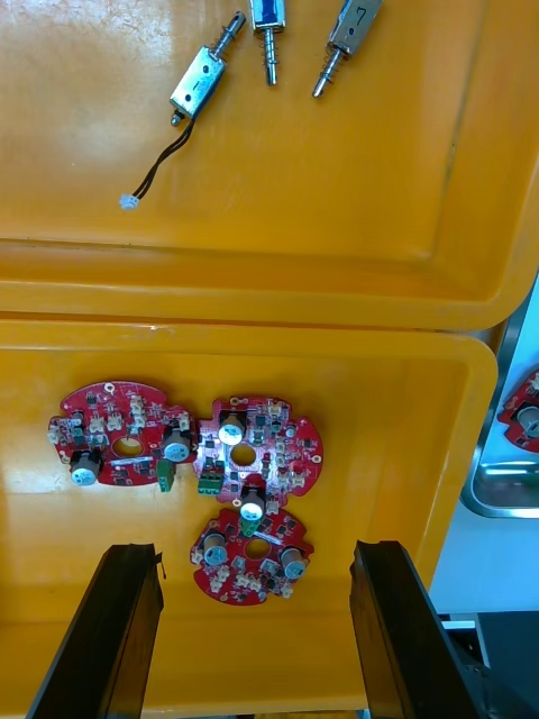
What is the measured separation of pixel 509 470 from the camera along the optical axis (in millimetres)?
337

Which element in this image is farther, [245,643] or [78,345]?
[245,643]

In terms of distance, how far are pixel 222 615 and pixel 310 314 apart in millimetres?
296

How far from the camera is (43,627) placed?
355mm

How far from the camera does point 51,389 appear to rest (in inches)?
10.94

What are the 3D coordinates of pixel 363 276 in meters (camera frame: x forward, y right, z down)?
(0.233, 0.055, -0.038)

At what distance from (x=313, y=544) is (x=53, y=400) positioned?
0.224 metres

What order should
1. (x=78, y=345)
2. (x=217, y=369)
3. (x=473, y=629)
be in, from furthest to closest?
(x=473, y=629) > (x=217, y=369) > (x=78, y=345)

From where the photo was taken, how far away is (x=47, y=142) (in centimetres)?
22.6

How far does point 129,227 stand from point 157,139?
0.160 feet

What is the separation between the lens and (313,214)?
25.1 centimetres

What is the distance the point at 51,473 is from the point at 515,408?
0.328 metres

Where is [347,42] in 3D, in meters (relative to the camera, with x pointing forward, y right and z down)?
(0.206, 0.042, -0.144)

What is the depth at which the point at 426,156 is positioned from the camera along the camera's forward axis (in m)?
0.243

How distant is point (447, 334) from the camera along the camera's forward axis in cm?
21.6

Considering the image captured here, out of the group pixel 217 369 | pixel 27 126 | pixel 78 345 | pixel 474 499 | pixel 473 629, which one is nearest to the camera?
pixel 78 345

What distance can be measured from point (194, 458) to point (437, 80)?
0.266m

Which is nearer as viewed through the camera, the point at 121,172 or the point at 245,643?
the point at 121,172

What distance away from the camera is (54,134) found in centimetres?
22.5

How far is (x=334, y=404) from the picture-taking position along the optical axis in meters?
0.298

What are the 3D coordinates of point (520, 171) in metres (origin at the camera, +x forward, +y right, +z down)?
(0.195, 0.117, -0.079)

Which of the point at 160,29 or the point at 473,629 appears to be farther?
the point at 473,629

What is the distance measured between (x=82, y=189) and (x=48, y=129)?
32 millimetres
